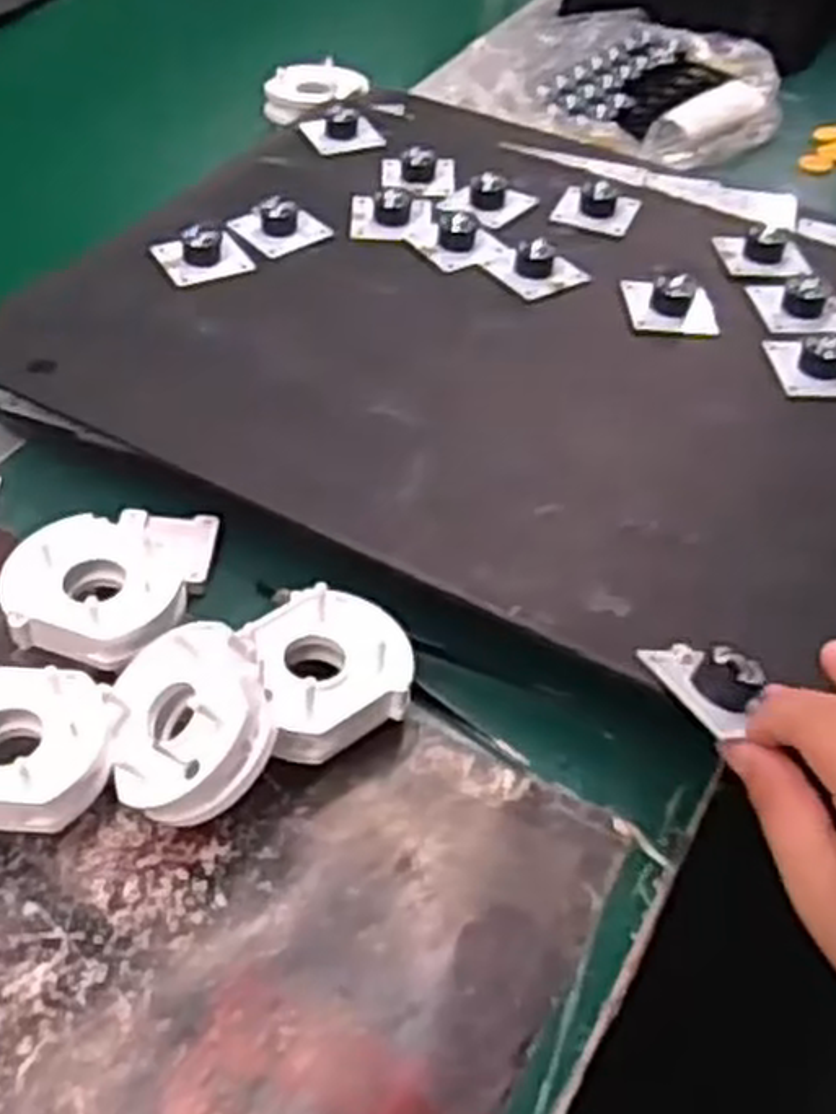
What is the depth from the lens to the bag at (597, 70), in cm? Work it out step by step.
Edges: (468, 44), (779, 127)
True span across the line of sight ≈ 23.6 cm
Apparent span = √((779 − 468)² + (127 − 44)²) = 322 px
Focal length ≈ 1190 px
Distance = focal length × true span / apparent span = 1190 × 23.6 / 322 = 87.2 cm
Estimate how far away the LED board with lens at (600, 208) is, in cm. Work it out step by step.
Edges: (559, 198), (636, 215)
True span across the line of sight ≈ 4.5 cm
Apparent span = √((636 − 559)² + (215 − 198)²) = 79 px
Distance = focal length × true span / apparent span = 1190 × 4.5 / 79 = 67.8 cm
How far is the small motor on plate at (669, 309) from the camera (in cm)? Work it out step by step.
Edges: (624, 304), (713, 304)
True span across the line of sight ≈ 4.5 cm
Apparent span = 713 − 624 = 89 px
Distance = focal length × true span / apparent span = 1190 × 4.5 / 89 = 60.2 cm
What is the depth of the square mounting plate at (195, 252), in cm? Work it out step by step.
Edges: (148, 250), (256, 267)
True span across the line of sight ≈ 5.8 cm
Apparent span = √((256 − 148)² + (267 − 250)²) = 109 px
Distance = focal length × true span / apparent span = 1190 × 5.8 / 109 = 63.3 cm
